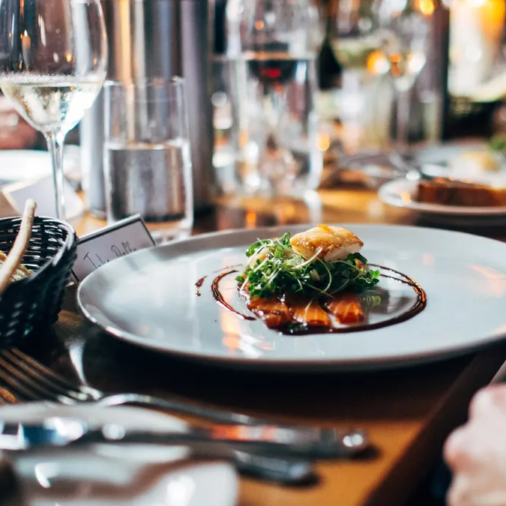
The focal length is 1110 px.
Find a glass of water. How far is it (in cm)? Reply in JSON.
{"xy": [149, 157], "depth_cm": 86.7}
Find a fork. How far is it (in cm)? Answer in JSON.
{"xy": [56, 387], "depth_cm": 52.9}
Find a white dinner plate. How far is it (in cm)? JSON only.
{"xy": [221, 336], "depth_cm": 59.8}
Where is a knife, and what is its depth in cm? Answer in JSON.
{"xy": [129, 435], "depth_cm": 47.1}
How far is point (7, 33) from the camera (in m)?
0.707
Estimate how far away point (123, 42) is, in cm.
92.1
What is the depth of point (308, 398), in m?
0.552
